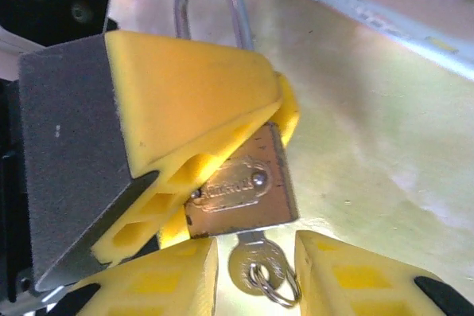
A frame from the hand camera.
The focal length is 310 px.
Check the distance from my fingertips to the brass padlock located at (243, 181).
3 centimetres
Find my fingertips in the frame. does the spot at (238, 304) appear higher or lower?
lower
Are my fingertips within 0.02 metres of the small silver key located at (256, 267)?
yes
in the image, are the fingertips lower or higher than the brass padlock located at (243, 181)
lower
